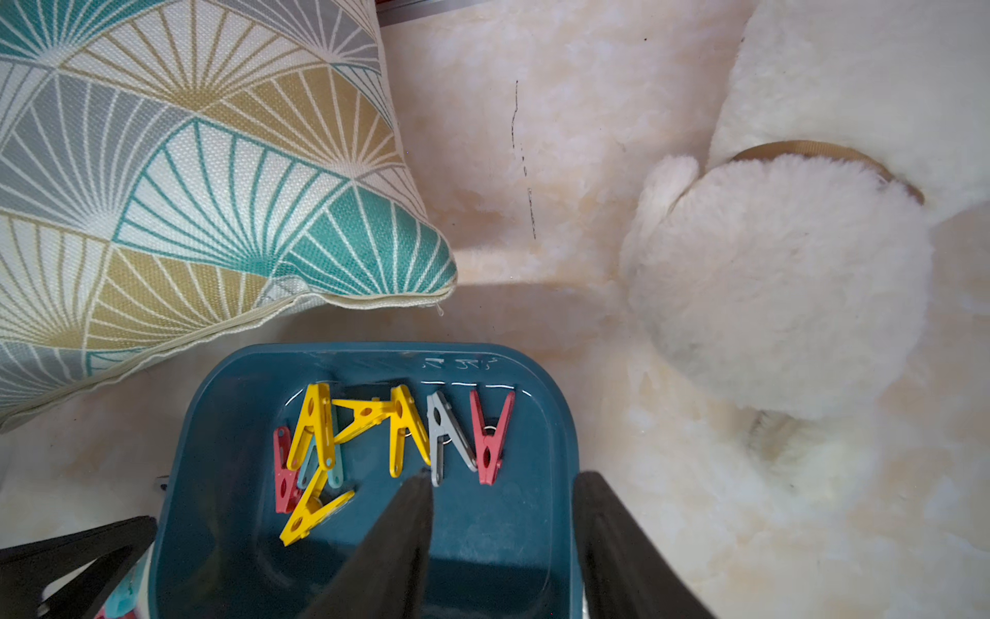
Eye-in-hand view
If a portrait-mode effect kept the foreground crisp and blurred the background, which of the white plush toy at 775,259 or the red clothespin at 286,493 would end up sharper? the white plush toy
Is it true or false that the white plush toy at 775,259 lies on the side of the yellow clothespin at 311,512 opposite the left? true
Suppose a depth sensor's output is colored so far things are bright and near things are dark. Which of the white plush toy at 775,259 or the red clothespin at 286,493 shows up darker? the white plush toy
If the white plush toy at 775,259 were pushed sideways toward the image's nearest edge, would it go left or right? right
Reading the image from its left edge, does the grey clothespin at 445,426 come later than the red clothespin at 286,493? yes
If a scanner moves across this frame left to right, which of the red clothespin at 286,493 or the grey clothespin at 445,426 gets scanned earlier? the red clothespin
